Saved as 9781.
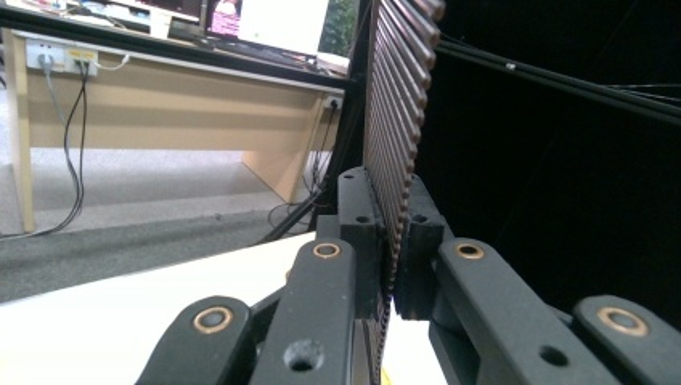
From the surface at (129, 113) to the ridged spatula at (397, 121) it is 1478 millimetres.
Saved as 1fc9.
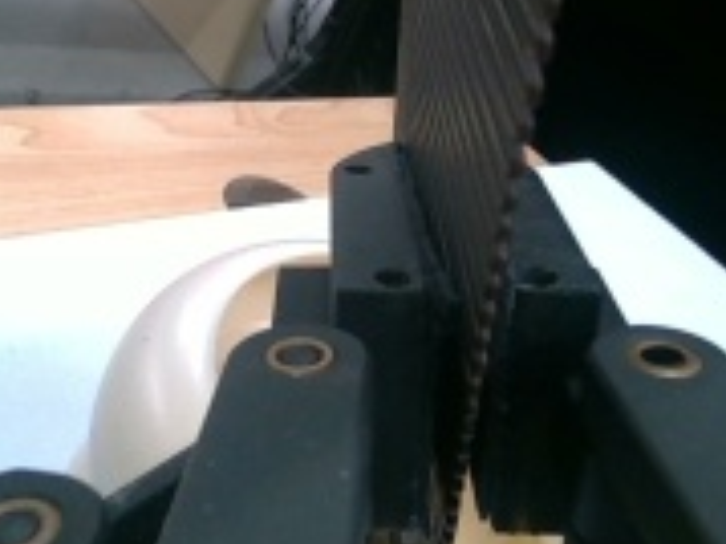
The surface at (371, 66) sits 1452 millimetres from the camera.
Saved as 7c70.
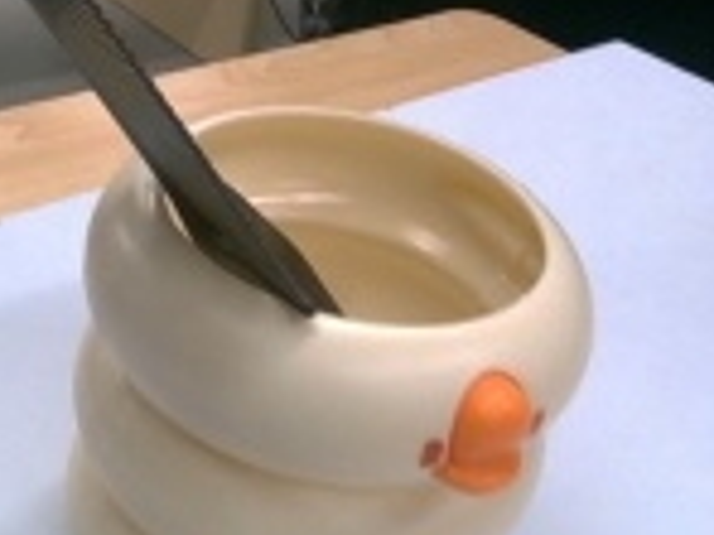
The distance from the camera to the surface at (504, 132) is 483 millimetres.
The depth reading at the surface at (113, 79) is 158 millimetres.
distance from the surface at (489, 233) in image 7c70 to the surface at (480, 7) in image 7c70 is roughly 1333 millimetres
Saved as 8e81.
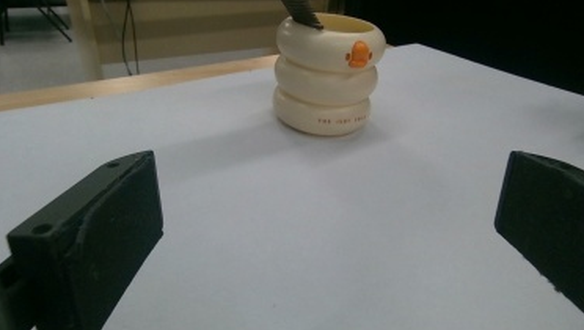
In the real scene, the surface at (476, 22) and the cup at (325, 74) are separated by 1167 millimetres, point to point.
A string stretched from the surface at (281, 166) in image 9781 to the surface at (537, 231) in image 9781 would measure 1370 millimetres.
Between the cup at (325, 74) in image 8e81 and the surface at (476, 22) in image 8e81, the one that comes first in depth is the cup at (325, 74) in image 8e81.
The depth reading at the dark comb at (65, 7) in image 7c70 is 147 millimetres.
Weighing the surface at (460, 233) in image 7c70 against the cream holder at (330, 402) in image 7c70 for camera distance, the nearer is the cream holder at (330, 402) in image 7c70.
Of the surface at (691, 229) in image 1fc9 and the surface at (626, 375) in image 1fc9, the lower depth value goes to the surface at (626, 375) in image 1fc9.
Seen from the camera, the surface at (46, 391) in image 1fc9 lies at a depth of 246 millimetres.
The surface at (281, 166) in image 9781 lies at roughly 2033 millimetres from the camera.
